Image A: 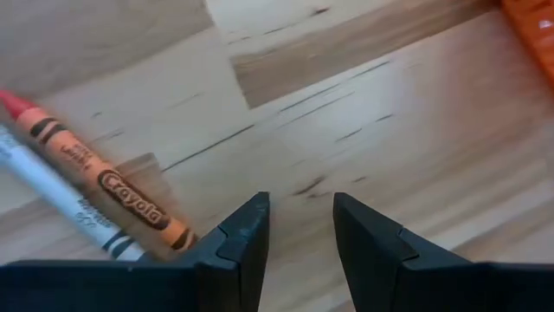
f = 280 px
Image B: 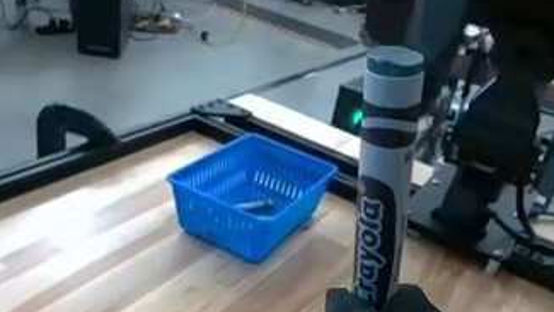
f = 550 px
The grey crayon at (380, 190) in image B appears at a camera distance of eighty-seven millimetres.
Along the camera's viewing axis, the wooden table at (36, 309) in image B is four hundred twenty millimetres out.
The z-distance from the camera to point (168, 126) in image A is one hundred three millimetres.
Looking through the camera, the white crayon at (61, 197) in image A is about ninety-six millimetres away.
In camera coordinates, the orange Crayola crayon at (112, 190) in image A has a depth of one hundred millimetres.
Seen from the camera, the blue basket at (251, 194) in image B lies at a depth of six hundred twenty-seven millimetres.
